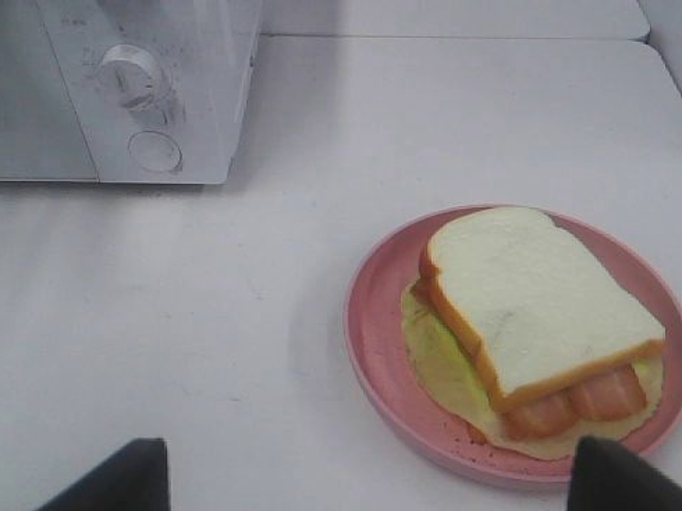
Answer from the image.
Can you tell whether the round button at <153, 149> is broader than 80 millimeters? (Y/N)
N
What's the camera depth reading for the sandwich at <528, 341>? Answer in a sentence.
I'd estimate 384 millimeters.
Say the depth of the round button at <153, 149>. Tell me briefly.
Depth: 492 millimeters.
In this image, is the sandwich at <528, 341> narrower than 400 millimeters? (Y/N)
Y
